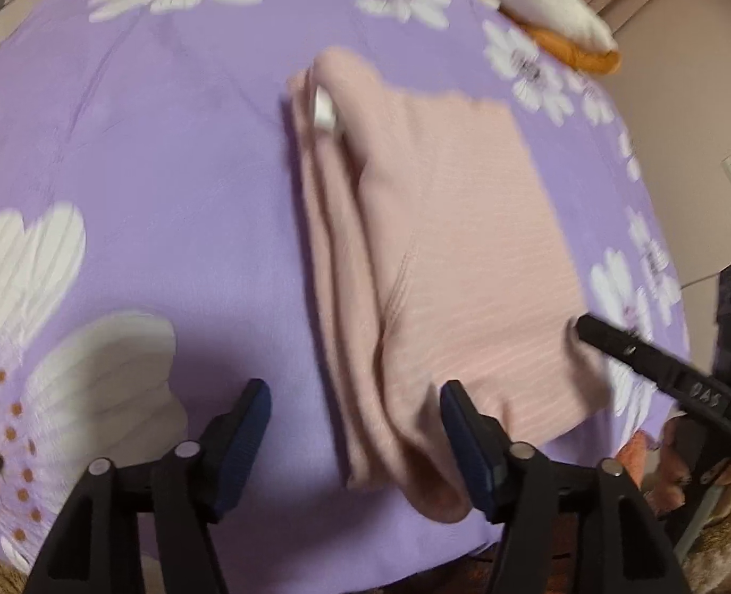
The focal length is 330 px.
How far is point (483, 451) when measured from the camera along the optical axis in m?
0.072

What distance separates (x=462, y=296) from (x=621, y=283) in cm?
34.1

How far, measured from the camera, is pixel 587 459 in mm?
195

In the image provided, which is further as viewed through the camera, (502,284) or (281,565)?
(502,284)

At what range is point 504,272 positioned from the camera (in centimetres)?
16.3

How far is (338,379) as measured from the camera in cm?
12.2

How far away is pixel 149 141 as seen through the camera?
0.134 m

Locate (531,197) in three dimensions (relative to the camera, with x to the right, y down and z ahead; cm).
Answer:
(11.5, -6.9, 19.7)

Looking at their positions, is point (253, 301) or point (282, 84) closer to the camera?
point (253, 301)

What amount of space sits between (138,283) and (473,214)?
0.168 metres

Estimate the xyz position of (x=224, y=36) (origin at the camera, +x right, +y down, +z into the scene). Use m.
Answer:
(-0.116, -0.219, 0.188)

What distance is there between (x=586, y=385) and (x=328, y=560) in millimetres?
174

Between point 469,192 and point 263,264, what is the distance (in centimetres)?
11.9

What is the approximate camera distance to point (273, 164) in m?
0.162

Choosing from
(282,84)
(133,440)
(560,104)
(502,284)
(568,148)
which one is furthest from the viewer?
(560,104)

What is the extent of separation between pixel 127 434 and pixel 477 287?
16.6cm

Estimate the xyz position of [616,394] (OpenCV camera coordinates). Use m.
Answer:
(0.246, 0.094, 0.239)

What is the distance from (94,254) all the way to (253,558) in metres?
0.145

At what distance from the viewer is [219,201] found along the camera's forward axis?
0.463 feet

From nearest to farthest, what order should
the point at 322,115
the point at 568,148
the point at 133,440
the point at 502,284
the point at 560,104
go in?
the point at 133,440 < the point at 322,115 < the point at 502,284 < the point at 568,148 < the point at 560,104

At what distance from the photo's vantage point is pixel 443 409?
0.340 ft

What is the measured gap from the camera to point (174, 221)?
0.420ft

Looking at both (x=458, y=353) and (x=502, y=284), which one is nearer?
(x=458, y=353)
